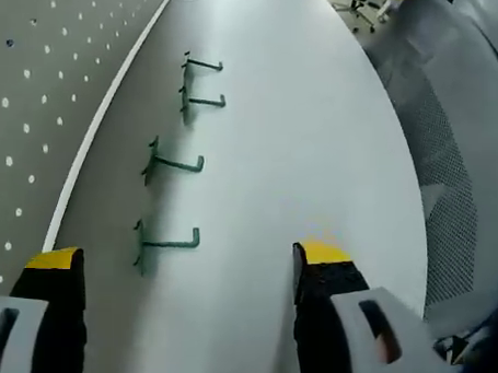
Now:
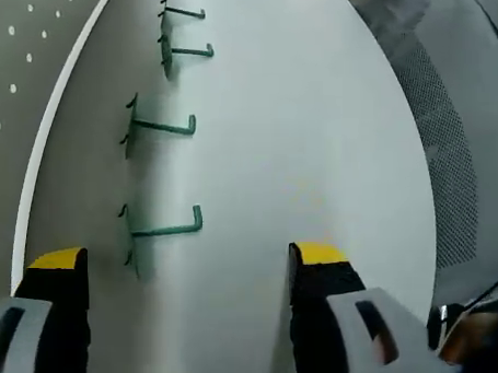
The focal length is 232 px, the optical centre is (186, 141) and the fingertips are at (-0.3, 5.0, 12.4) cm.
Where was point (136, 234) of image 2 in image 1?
[146, 244]
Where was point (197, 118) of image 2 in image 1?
[206, 158]
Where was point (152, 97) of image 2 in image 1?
[170, 141]
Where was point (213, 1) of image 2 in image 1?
[234, 50]
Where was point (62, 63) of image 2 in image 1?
[93, 113]
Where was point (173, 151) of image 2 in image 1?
[182, 184]
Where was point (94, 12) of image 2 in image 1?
[126, 61]
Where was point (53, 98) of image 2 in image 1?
[84, 144]
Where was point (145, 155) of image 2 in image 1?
[159, 186]
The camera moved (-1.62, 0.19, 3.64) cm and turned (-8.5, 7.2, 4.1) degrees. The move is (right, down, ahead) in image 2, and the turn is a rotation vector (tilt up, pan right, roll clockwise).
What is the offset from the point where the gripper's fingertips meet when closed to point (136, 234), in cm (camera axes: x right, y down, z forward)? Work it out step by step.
In image 1: (146, 244)
Lens distortion: too large to triangulate
Depth by eye ≈ 12.6 cm
Right of the camera ≈ -3.0 cm
Down from the camera ≈ 5.5 cm
Offset = (right, down, depth) - fingertips = (-3.0, 5.5, 12.6) - (-0.3, 5.0, 12.4) = (-2.7, 0.5, 0.2) cm
Between the fingers? maybe
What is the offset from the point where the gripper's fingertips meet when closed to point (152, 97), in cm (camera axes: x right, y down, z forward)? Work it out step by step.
In image 1: (170, 141)
Lens distortion: small
Without the rotation = (170, 141) rotated by (8.5, -7.2, -4.1) degrees = (139, 108)
Shift in x = 139 - 152 = -13 px
Pixels from centre = 139 - 186 = -47 px
Depth = (focal length * move right - pixels from centre * move ahead) / shift = (232 * (-1.62) - (-47) * 3.64) / (-13) = (-375.84 - (-171.08)) / (-13) = -204.76 / (-13) = 15.8 cm
Right of the camera = (x - centre x) * depth / focal length = (152 - 186) * 15.8 / 232 = -2.3 cm
Down from the camera = (y - centre y) * depth / focal length = (97 - 141) * 15.8 / 232 = -3.0 cm
Offset = (right, down, depth) - fingertips = (-2.3, -3.0, 15.8) - (-0.3, 5.0, 12.4) = (-2.0, -8.0, 3.4) cm
Between the fingers? no
